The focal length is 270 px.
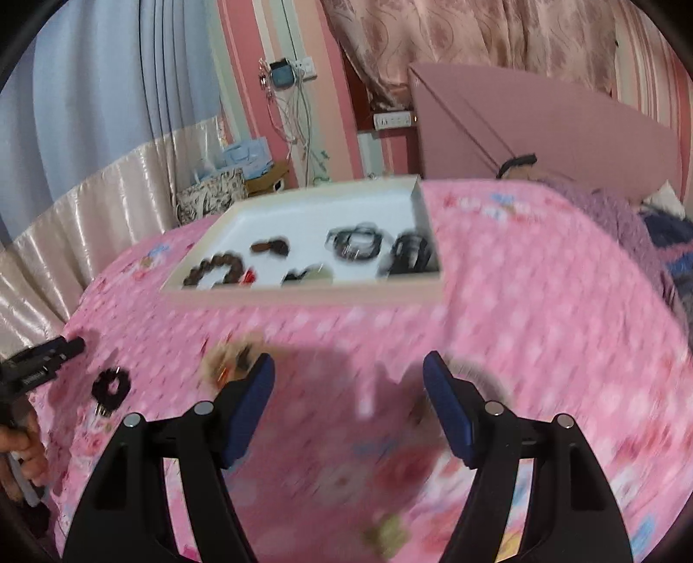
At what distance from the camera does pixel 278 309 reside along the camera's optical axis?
265 millimetres

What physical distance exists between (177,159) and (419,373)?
36.39 inches

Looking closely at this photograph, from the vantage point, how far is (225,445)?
0.061 m

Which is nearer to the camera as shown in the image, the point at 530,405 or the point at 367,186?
the point at 530,405

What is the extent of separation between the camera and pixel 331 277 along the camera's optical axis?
0.272 metres

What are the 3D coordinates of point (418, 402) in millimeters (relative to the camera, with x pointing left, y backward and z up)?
(-49, -167, -81)

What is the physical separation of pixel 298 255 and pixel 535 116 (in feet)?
3.492

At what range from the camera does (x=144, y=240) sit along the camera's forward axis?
1.753ft

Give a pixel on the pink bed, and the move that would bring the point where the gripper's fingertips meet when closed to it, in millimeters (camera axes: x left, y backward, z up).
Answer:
(541, 312), offset (-172, -63, 11)

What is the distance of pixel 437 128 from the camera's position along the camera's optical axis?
0.786 m

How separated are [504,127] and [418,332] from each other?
969 mm

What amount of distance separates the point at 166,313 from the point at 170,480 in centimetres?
22.7

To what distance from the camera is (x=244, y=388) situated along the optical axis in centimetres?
8.6

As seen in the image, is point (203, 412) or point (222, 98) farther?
point (222, 98)

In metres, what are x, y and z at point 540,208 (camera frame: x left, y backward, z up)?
(-0.298, -0.320, 0.116)

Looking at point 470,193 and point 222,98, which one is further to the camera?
point 222,98

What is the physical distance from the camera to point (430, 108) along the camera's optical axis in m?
0.754

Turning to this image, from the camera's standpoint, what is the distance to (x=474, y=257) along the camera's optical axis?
25.7 cm
